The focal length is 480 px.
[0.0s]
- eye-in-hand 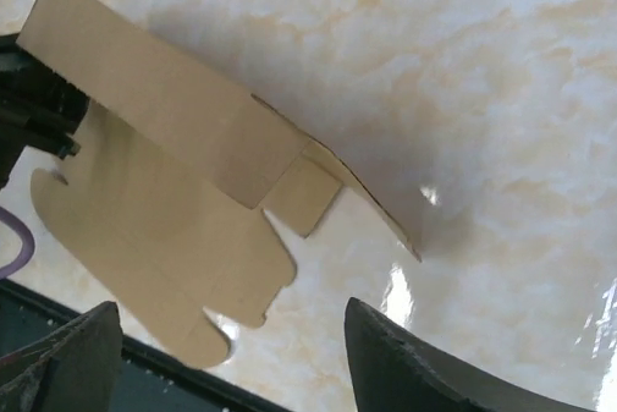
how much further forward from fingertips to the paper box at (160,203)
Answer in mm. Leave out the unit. 190
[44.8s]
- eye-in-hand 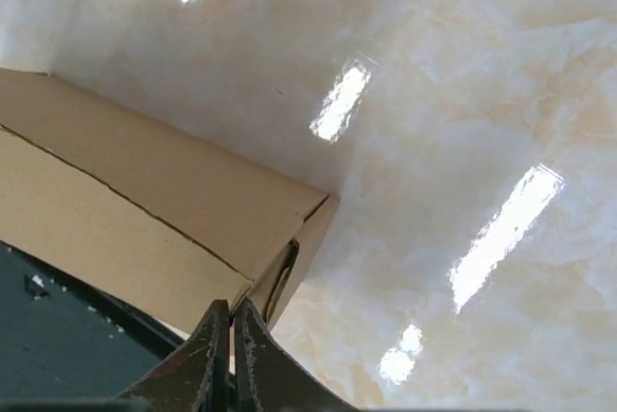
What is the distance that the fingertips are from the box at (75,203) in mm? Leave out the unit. 71
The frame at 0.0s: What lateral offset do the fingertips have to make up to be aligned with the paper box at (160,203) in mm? left by 63
